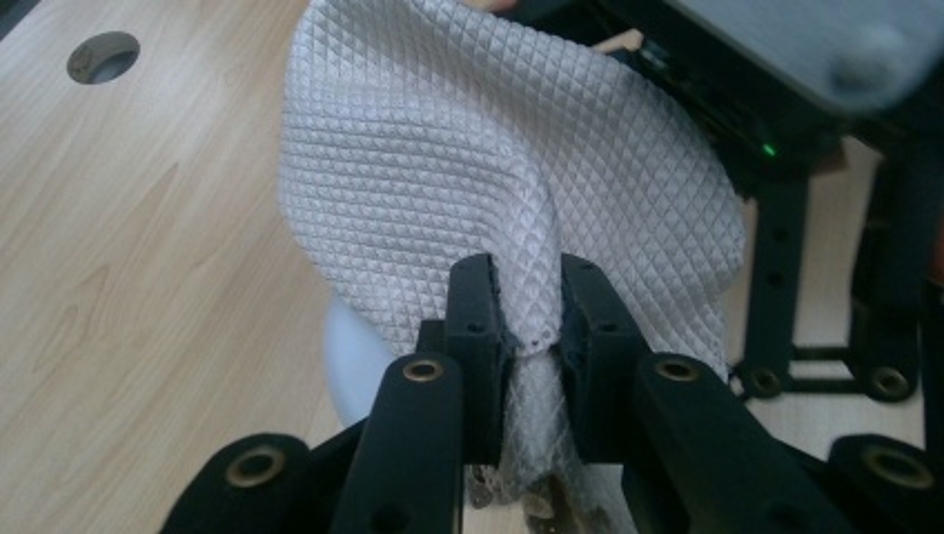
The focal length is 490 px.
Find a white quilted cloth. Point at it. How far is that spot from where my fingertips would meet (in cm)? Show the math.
Where the fingertips would meet: pixel (513, 299), depth ≈ 11.4 cm
White quilted cloth: pixel (479, 139), depth ≈ 11.3 cm
Ahead = object depth - fingertip depth = 11.3 - 11.4 = -0.1 cm
Right of the fingertips ≈ -0.8 cm
Down from the fingertips ≈ -3.7 cm
Total distance = √(ahead² + right² + down²) = √((-0.1)² + (-0.8)² + (-3.7)²) = 3.8 cm
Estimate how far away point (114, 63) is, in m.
0.335
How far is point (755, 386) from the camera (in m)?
0.114
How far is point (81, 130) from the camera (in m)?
0.309
